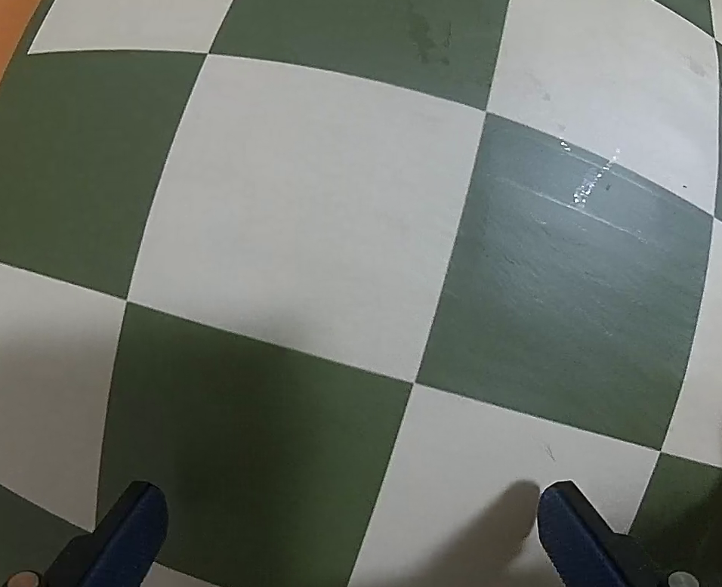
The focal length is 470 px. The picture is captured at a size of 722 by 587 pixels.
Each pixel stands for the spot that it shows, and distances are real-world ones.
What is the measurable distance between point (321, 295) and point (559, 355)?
6.2 centimetres

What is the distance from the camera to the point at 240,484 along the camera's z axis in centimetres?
11.2

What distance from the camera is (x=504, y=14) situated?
114 millimetres

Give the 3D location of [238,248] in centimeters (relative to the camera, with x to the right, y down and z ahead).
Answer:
(-3.0, -1.2, 11.3)

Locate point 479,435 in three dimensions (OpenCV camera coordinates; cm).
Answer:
(3.0, 3.5, 11.1)

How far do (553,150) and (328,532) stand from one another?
0.386 ft

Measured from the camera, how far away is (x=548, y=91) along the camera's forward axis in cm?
11.3

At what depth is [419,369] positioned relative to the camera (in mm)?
112

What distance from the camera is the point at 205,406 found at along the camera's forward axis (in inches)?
4.42

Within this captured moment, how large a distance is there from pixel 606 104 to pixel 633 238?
39 millimetres

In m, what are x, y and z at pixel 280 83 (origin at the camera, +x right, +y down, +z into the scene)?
(-0.021, -0.056, 0.114)

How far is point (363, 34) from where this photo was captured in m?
0.11

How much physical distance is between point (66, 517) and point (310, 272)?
0.11m

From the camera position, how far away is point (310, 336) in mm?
112

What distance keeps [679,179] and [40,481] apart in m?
0.22

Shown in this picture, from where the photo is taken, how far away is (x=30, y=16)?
0.12 metres

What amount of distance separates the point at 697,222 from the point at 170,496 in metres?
0.17

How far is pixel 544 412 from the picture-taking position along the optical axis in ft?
0.36
